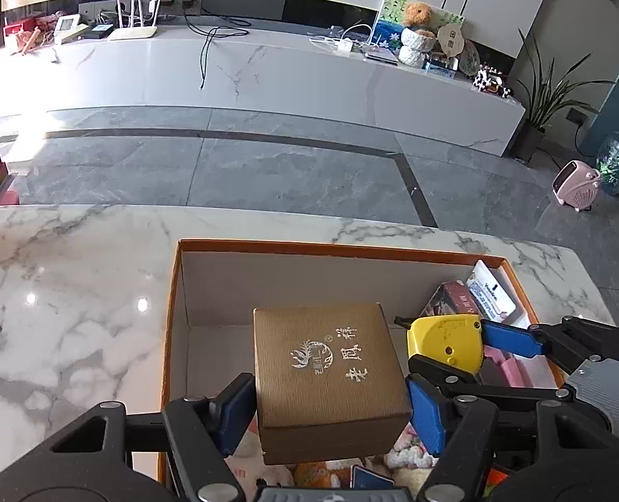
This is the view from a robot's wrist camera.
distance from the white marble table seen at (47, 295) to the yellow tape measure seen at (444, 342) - 39.3 centimetres.
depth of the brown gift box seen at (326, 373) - 13.2 centimetres.
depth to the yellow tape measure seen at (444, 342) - 24.8 centimetres.
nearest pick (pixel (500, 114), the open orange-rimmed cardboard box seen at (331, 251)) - The open orange-rimmed cardboard box seen at (331, 251).
